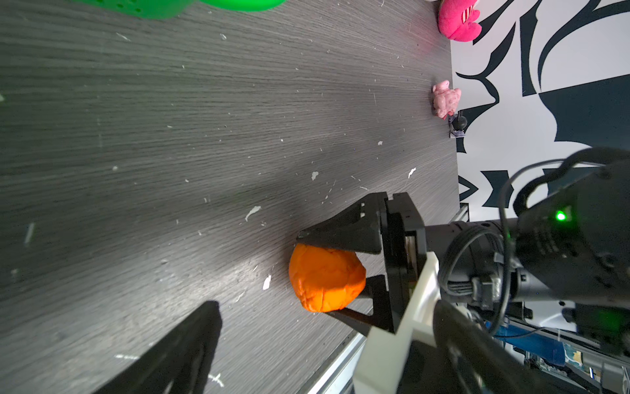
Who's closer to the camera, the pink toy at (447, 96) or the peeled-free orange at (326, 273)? the peeled-free orange
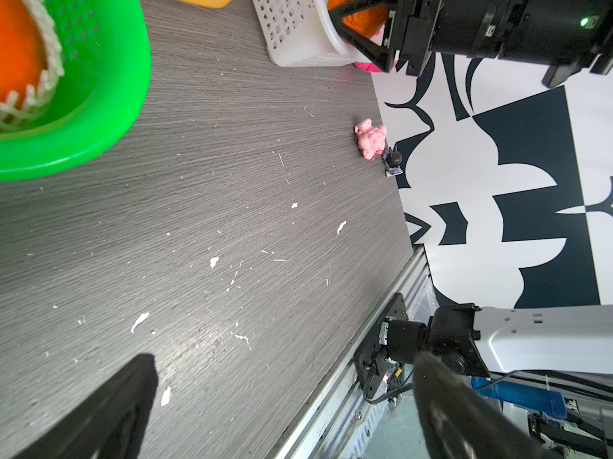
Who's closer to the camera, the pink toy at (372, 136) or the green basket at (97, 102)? the green basket
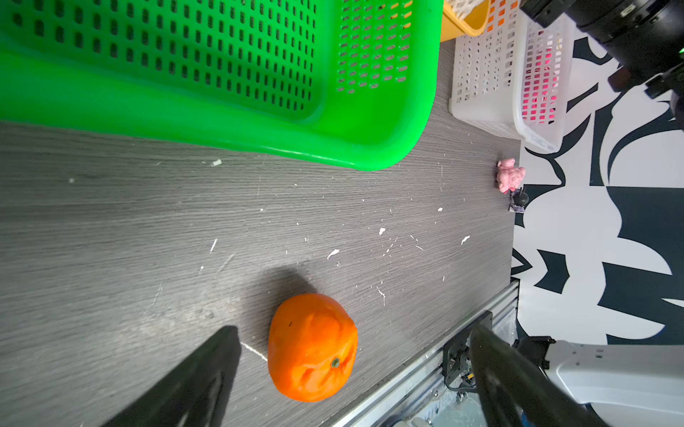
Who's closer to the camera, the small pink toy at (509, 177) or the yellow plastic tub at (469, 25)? the yellow plastic tub
